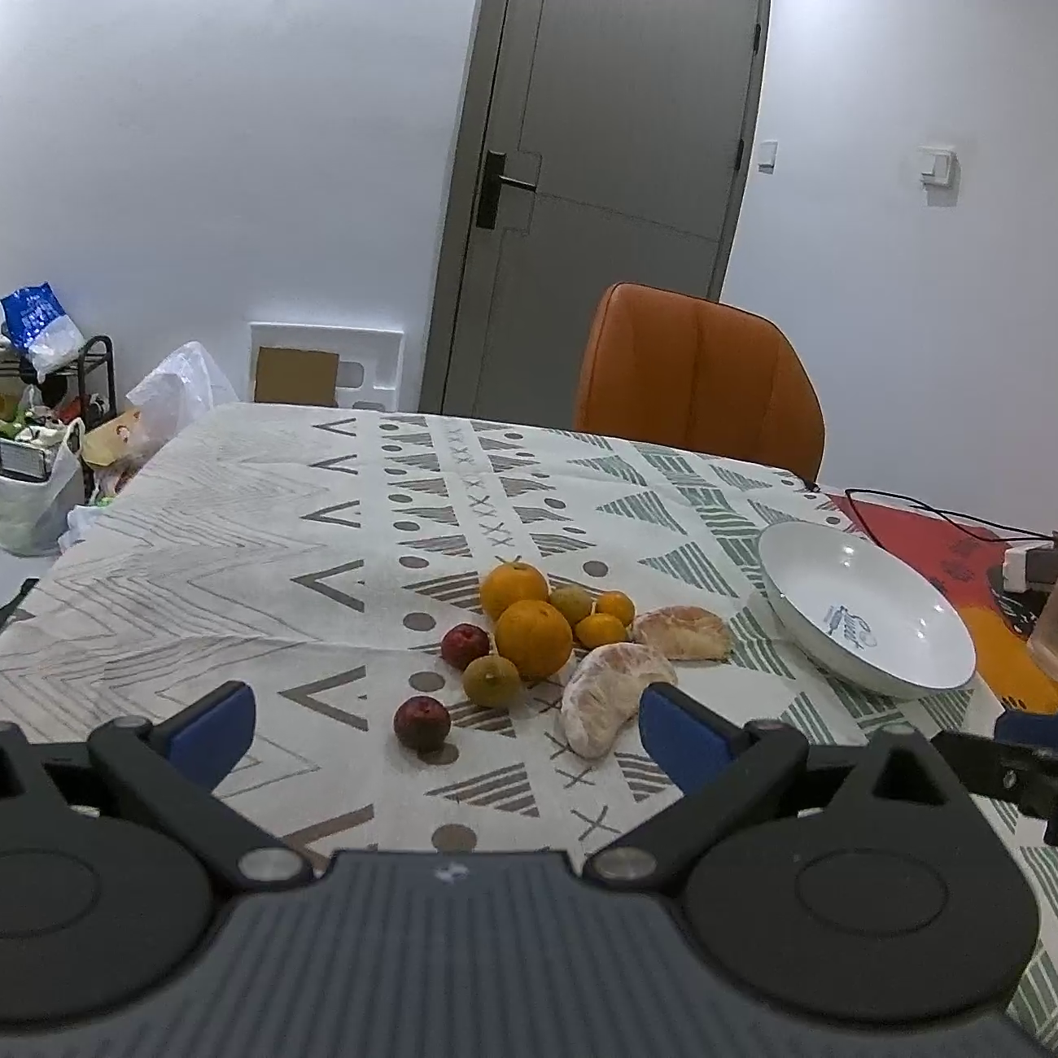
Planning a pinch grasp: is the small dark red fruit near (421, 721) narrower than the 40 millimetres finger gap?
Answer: Yes
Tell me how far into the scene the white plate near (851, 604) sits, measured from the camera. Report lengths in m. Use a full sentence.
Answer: The camera is separated from the white plate near (851, 604) by 0.427 metres.
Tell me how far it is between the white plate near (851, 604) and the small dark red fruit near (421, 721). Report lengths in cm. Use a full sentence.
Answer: Between the white plate near (851, 604) and the small dark red fruit near (421, 721), the distance is 38.6 centimetres.
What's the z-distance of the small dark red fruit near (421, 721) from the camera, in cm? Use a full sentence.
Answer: The range from the camera to the small dark red fruit near (421, 721) is 26.6 centimetres.
